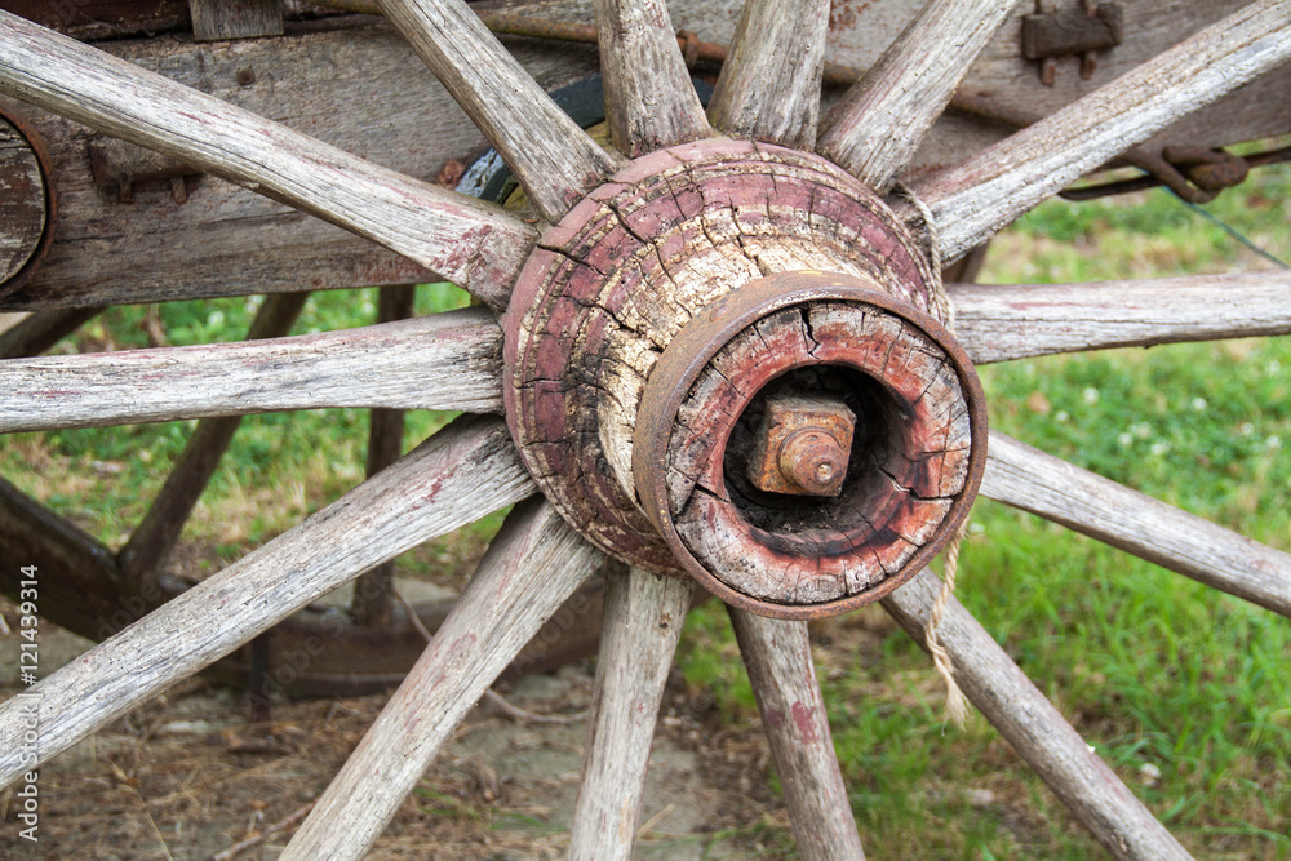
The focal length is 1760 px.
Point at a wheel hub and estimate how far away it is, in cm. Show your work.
Position in the image: (744, 380)
Edges: (566, 217), (934, 550)
Size in pixels = sqrt((934 - 566)^2 + (550 - 217)^2) = 496 px
Actual size ≈ 28.0 cm
Distance from the camera = focal length * actual size / size in pixels = 1760 * 28.0 / 496 = 99.4 cm
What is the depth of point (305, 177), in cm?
98.7
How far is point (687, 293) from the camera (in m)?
0.993
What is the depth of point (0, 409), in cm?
93.3
